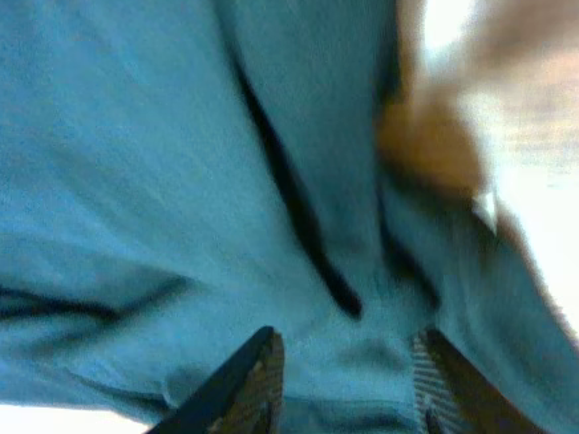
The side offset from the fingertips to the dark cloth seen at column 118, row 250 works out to 3.9 inches left.
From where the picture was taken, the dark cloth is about 7.2 inches away.
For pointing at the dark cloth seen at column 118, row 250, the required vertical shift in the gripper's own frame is down.
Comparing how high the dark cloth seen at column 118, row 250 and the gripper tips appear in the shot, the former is higher.
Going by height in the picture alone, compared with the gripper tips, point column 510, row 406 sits lower.
